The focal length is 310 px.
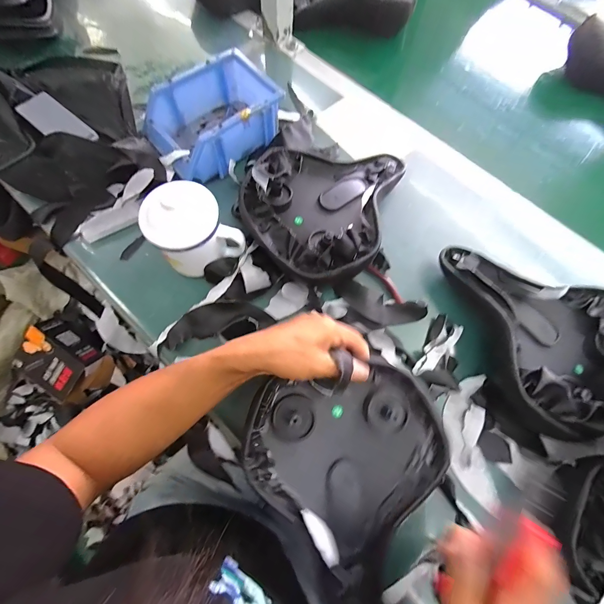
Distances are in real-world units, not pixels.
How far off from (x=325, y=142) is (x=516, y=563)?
1.738ft

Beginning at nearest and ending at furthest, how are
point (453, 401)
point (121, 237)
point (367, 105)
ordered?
1. point (453, 401)
2. point (121, 237)
3. point (367, 105)

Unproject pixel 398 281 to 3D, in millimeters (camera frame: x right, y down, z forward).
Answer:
(134, -28, 428)

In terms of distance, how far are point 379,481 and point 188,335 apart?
10.24 inches

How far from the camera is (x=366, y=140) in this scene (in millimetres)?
520

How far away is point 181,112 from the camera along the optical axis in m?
0.460

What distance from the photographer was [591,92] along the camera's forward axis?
2.025 feet

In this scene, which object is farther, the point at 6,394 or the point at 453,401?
the point at 6,394

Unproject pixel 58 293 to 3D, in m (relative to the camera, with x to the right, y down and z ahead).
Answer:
(-0.593, -0.020, 0.749)

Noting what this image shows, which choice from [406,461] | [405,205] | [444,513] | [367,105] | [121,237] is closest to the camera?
[406,461]

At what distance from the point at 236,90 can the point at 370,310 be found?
0.420m

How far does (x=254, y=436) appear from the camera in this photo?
0.906ft

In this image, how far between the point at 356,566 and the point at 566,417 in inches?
9.84

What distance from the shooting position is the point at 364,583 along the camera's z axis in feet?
0.896

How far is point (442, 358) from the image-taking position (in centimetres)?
37.6

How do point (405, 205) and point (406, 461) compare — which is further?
point (405, 205)

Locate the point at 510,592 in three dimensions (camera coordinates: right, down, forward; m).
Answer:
(0.136, 0.190, 0.201)

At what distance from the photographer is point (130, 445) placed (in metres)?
0.273

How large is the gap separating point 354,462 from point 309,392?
76 millimetres

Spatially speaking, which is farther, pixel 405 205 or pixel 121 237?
pixel 405 205

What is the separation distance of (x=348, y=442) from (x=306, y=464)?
0.146ft

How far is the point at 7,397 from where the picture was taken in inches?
28.64

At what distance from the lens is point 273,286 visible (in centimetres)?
40.5
